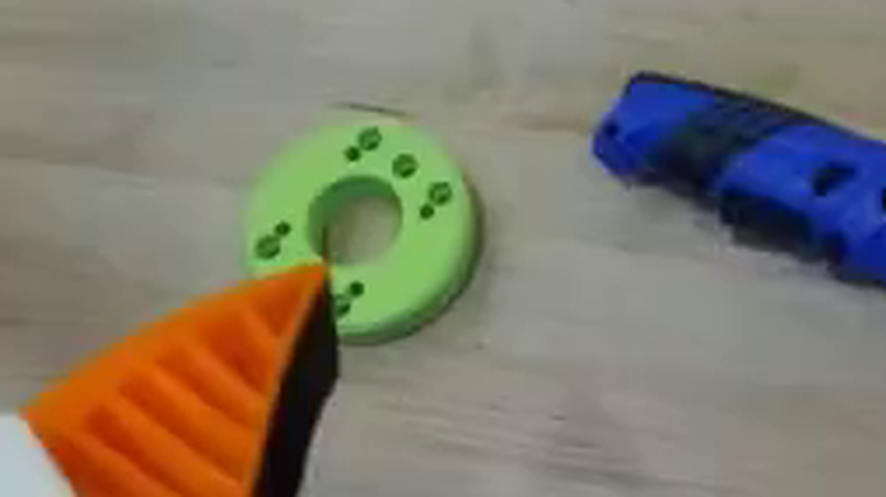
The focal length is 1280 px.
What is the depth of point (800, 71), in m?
0.523
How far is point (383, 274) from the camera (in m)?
0.483
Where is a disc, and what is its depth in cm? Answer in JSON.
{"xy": [362, 229], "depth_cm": 51.2}
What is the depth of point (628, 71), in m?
0.530
